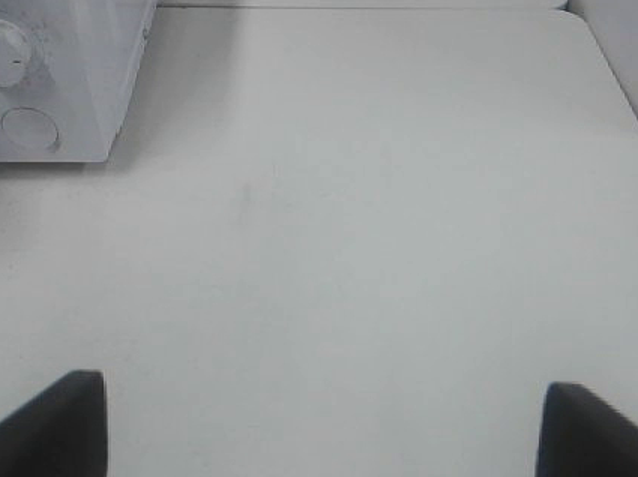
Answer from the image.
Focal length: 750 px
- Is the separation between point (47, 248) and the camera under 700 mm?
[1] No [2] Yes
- [2]
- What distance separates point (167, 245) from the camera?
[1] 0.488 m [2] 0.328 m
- [1]
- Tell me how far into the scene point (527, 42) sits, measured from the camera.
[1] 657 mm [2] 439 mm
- [1]
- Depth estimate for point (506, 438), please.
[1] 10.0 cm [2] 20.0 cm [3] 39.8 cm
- [3]
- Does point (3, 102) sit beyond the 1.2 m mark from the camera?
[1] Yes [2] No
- [2]
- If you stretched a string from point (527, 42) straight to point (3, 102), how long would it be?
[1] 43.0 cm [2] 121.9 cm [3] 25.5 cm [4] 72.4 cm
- [1]
